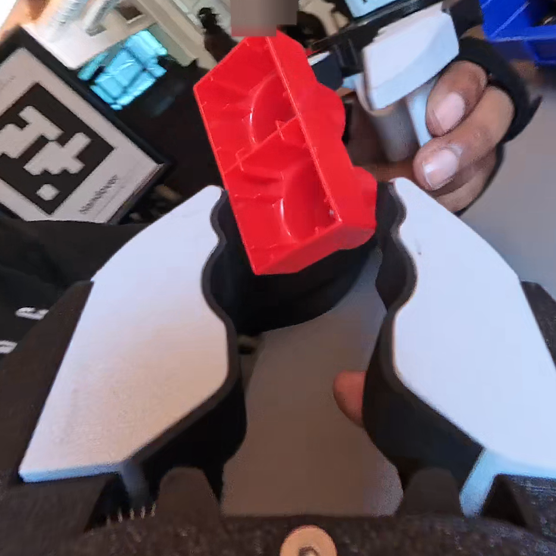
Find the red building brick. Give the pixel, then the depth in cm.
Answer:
[286, 155], 12.8 cm

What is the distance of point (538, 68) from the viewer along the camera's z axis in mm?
407

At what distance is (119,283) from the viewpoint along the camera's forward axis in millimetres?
95

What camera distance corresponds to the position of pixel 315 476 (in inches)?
11.62

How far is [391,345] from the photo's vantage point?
7.9cm

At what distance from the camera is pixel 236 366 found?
78 mm

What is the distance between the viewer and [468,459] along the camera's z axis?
0.065 m

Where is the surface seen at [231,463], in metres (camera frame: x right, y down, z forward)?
(-0.030, 0.132, 0.372)

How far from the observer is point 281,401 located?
375mm

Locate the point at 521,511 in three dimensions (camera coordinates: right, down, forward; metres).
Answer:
(0.030, 0.027, 0.059)

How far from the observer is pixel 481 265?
0.093 metres
